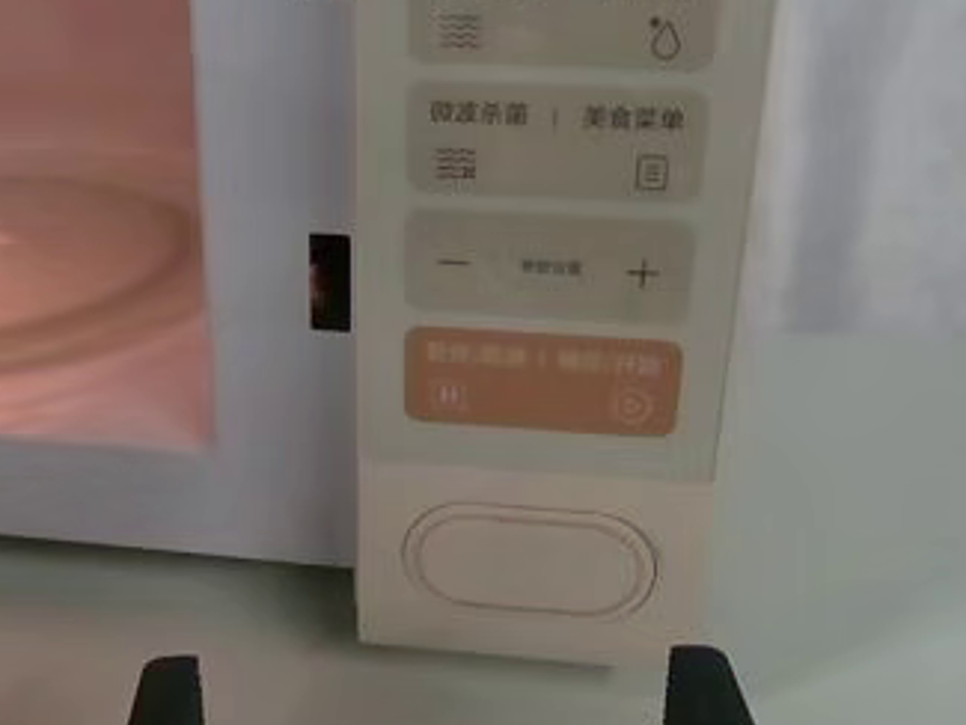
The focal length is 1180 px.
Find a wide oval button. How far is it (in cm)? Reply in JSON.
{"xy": [477, 557], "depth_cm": 27.1}
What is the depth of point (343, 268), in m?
0.26
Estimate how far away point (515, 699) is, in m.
0.29
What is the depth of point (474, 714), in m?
0.28
